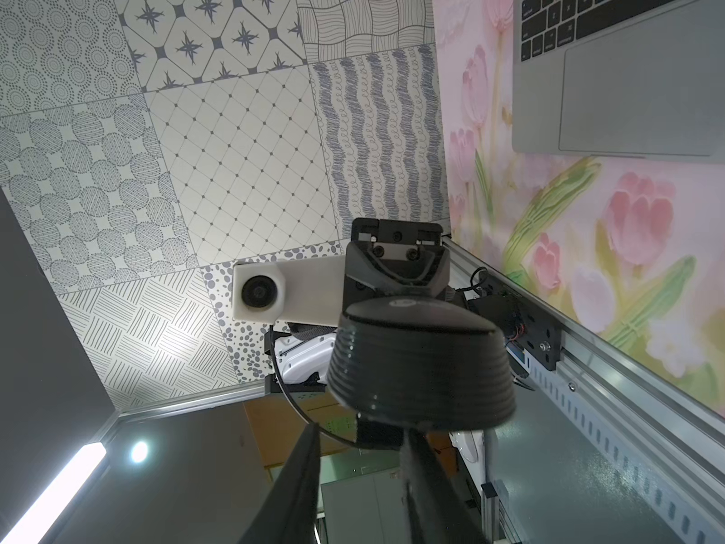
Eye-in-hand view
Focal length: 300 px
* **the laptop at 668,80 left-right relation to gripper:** Right
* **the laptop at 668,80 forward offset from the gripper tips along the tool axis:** 0.181 meters
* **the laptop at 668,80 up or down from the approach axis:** Up
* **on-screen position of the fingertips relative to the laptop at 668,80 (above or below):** Below
